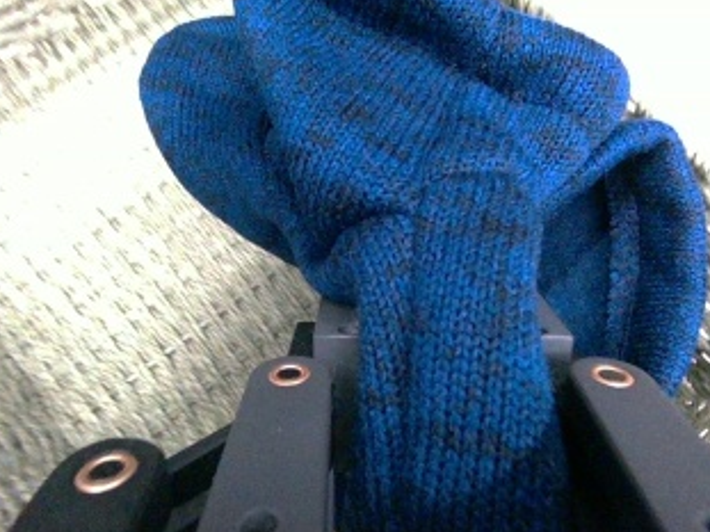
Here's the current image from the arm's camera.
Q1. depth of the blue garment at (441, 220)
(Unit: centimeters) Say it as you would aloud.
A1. eight centimetres

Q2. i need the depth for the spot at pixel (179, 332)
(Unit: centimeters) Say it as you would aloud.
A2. twenty-five centimetres

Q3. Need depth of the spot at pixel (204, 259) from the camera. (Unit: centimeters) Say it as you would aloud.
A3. twenty-six centimetres

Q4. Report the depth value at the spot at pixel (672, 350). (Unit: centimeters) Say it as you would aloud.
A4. eleven centimetres

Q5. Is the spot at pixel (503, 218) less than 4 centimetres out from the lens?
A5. no

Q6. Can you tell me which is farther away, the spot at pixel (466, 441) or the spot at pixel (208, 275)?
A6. the spot at pixel (208, 275)

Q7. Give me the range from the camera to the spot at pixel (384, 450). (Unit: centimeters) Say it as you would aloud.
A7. seven centimetres

